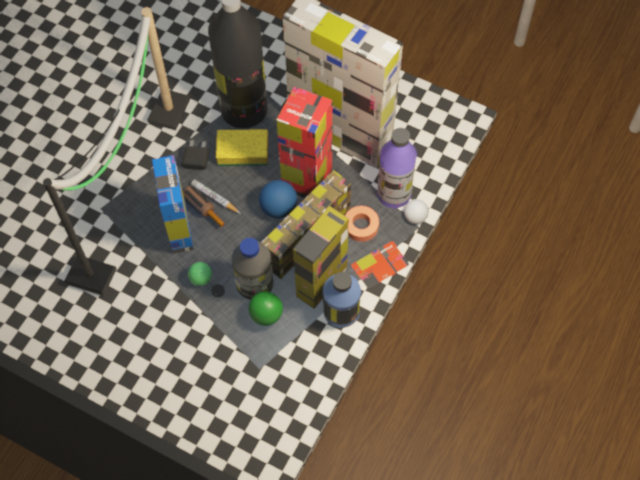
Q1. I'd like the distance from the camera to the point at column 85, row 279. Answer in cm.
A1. 181

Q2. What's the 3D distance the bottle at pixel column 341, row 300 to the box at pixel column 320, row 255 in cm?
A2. 9

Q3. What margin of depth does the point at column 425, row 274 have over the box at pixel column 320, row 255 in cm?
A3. 87

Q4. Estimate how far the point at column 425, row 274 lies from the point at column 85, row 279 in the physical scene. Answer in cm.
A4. 96

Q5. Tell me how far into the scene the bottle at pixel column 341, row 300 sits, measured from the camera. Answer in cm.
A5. 170

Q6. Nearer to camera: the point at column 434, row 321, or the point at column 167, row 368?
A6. point at column 167, row 368

